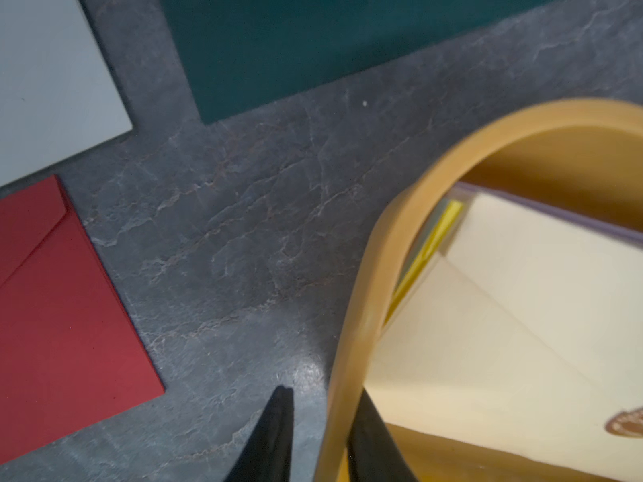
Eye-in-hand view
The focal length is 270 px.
1. I'd like the distance from the camera to the point at (33, 285). Give it in inches. Number only.
4.9
2. Next, the distance between the point at (362, 23) and the point at (244, 121). Give it in inches. Number only.
2.6
3. Let me know the depth of the point at (81, 107). Give it in inches. Number only.
4.6
4. how far away is the point at (362, 23) from the camera in this shot
Give it in inches. Number only.
4.7
5. Camera-to-point at (244, 121) range, in inches? Number only.
4.8
